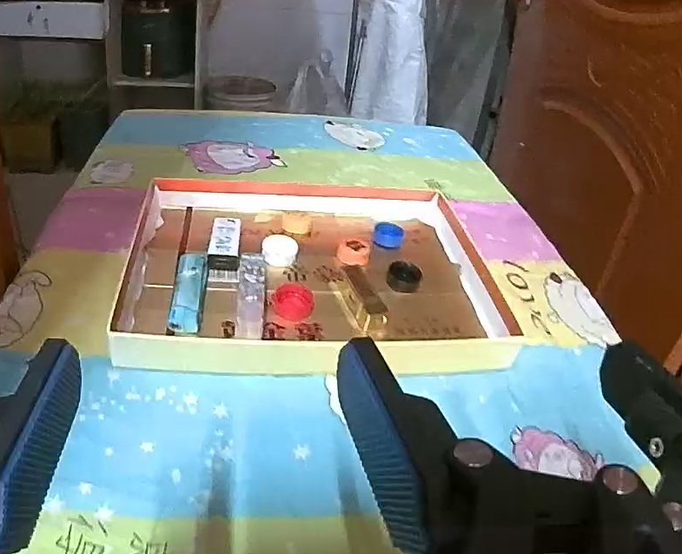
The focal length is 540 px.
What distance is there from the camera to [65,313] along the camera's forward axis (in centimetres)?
36.4

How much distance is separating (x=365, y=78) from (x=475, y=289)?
1.344 metres

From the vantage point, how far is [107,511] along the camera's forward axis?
0.251 meters

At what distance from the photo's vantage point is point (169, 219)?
0.496 m

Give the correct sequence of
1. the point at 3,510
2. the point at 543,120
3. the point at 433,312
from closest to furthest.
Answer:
the point at 3,510 → the point at 433,312 → the point at 543,120

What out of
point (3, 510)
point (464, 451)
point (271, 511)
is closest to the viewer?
point (3, 510)

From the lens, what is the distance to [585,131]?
35.88 inches

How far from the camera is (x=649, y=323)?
28.34 inches

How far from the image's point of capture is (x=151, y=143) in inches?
25.40

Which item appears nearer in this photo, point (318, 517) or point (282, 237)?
point (318, 517)

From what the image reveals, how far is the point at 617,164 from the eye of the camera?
81.3 centimetres

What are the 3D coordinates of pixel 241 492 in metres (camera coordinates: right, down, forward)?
(-0.050, 0.124, 0.283)

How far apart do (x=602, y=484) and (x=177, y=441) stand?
270 mm

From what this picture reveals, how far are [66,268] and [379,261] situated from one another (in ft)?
0.905

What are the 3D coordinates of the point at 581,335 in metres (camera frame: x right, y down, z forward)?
(0.220, 0.057, 0.449)

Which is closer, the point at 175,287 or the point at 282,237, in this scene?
the point at 175,287

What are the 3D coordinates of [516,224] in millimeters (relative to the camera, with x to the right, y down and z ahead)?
(208, -55, 601)

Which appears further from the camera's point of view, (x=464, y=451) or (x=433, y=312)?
(x=433, y=312)

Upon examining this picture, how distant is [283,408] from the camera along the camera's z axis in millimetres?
339

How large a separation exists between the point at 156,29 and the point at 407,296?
1.631m

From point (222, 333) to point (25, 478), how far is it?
310 mm

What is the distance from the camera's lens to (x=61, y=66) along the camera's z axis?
1771mm

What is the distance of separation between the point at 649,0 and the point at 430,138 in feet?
1.472
